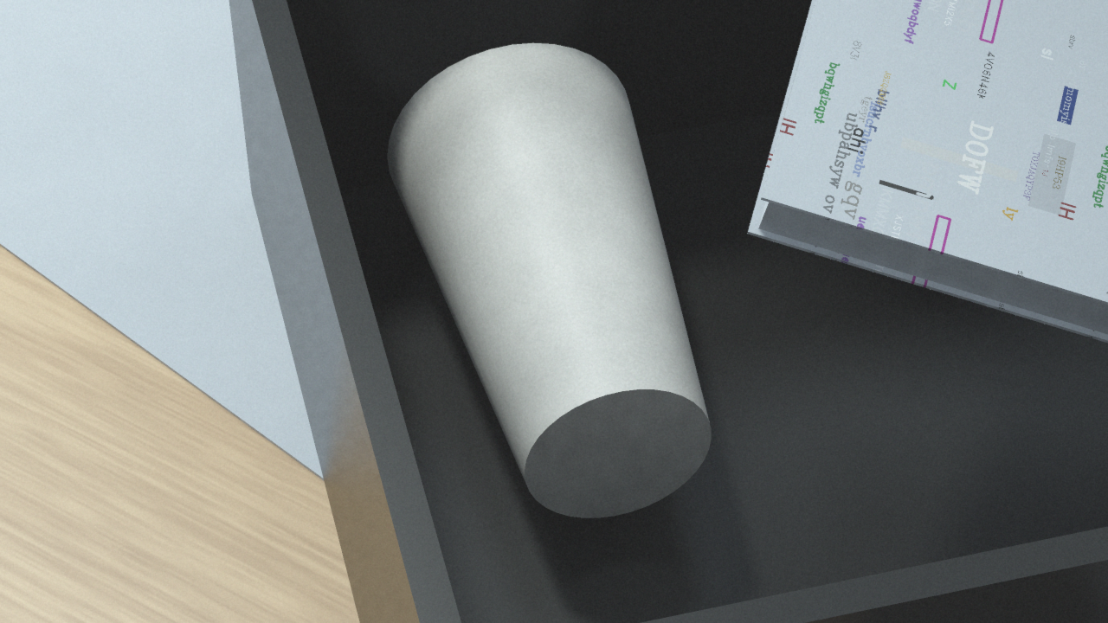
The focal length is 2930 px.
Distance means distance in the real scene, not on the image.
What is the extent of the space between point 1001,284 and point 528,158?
0.135 metres

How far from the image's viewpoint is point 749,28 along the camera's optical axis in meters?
0.797

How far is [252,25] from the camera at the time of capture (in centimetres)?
69.4

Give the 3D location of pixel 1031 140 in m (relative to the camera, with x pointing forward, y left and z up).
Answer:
(0.653, -0.106, 0.038)

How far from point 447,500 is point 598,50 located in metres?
0.137

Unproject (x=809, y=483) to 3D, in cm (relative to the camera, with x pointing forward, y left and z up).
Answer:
(73.3, -6.4, -4.3)

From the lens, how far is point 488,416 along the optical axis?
29.48 inches

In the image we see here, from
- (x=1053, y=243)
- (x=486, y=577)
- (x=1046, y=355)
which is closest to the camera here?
(x=1053, y=243)

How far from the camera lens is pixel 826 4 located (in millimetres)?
663

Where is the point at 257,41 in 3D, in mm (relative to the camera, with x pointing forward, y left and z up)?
(688, 70, 63)

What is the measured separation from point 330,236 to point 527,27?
6.46 inches

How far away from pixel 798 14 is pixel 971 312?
96 millimetres

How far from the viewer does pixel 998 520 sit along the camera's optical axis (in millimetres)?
725

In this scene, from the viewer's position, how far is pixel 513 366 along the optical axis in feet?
2.288

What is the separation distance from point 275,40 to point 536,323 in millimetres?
92

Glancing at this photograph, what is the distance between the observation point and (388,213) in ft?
2.618

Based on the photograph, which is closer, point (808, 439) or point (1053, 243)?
point (1053, 243)

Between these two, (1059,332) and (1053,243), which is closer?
(1053,243)

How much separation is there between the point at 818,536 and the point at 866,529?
1.2 centimetres

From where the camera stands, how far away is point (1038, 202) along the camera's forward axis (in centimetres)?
64.6

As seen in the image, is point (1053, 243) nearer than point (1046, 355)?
Yes

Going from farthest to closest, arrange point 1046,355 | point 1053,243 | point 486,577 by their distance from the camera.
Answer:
point 1046,355
point 486,577
point 1053,243

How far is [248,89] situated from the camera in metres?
0.744
